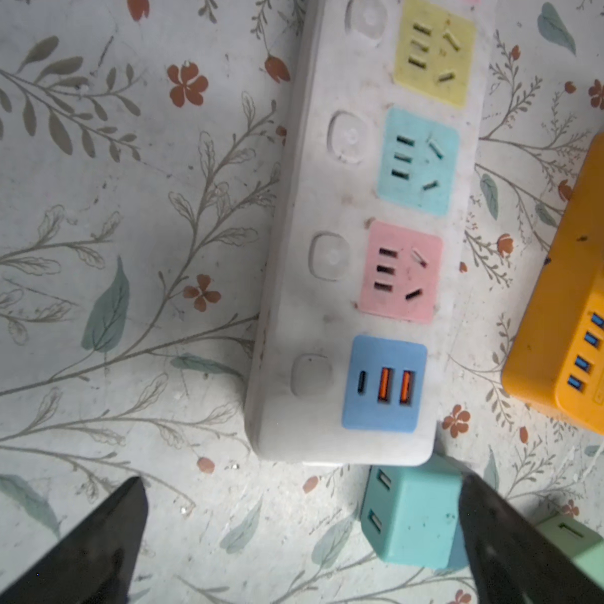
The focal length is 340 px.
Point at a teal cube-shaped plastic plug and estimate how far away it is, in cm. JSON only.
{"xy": [410, 504], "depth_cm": 14.6}
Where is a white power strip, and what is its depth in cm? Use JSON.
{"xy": [353, 341], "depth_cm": 13.1}
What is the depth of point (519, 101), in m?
0.186
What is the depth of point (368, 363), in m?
0.133
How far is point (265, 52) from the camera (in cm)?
14.7
